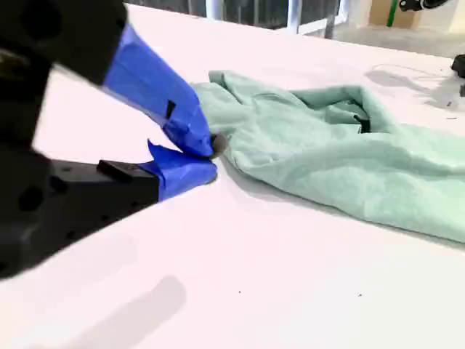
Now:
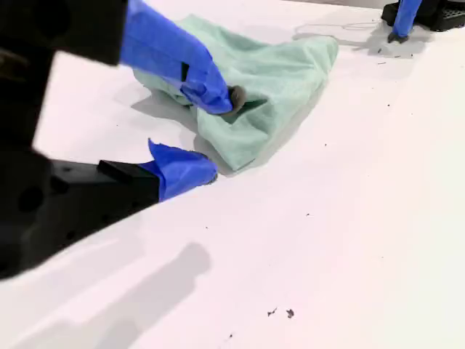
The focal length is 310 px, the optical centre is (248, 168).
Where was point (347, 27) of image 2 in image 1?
[412, 76]
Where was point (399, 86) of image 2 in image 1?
out of view
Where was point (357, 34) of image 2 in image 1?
[422, 83]
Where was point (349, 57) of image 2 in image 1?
[413, 109]
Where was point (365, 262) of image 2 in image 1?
out of view
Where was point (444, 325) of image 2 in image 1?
out of view
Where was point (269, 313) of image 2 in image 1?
out of view
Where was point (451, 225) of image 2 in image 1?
out of view
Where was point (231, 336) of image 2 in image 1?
out of view
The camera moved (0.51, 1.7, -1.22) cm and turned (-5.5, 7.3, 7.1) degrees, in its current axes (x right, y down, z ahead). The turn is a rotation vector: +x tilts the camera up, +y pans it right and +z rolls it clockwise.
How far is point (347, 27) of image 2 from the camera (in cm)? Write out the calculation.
Same point in image 1: (412, 76)
Lens distortion: too large to triangulate
Estimated depth: about 45.5 cm
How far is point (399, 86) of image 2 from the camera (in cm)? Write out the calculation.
Same point in image 1: out of view, so can't triangulate
Estimated depth: about 29.5 cm
